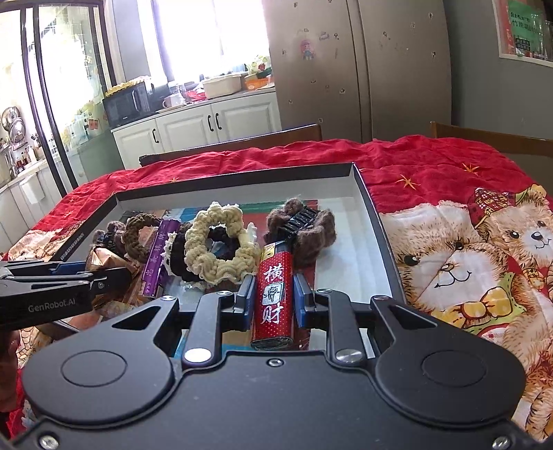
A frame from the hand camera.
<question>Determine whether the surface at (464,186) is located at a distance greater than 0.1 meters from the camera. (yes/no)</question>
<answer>Yes</answer>
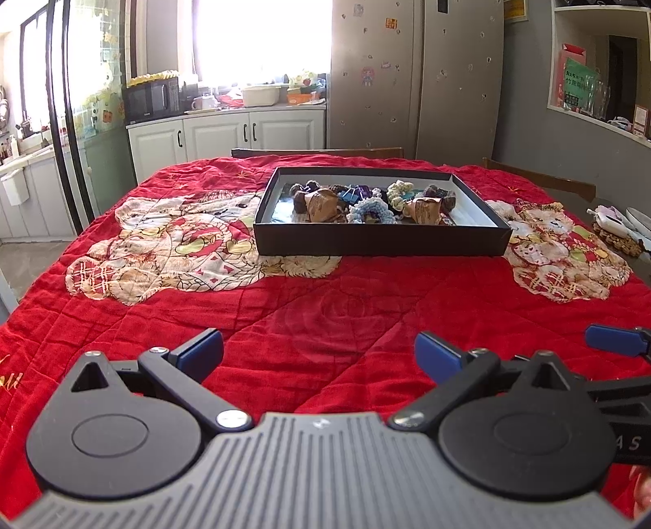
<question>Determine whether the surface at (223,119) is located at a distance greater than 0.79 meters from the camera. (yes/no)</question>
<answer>Yes</answer>
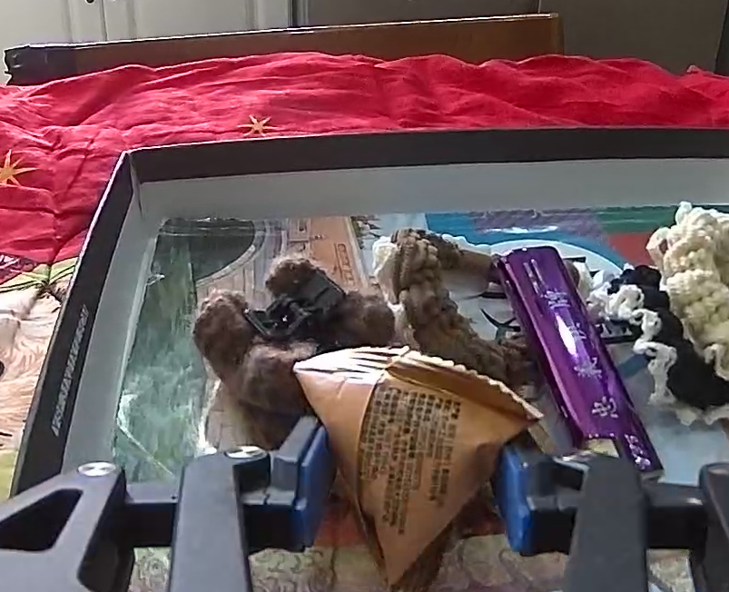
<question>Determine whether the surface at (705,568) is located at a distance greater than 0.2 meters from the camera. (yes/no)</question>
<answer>No</answer>
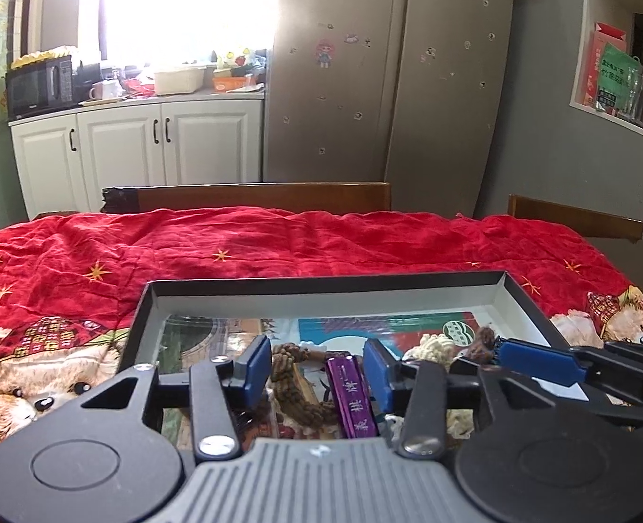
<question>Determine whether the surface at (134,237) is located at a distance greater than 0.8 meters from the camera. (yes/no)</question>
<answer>No</answer>
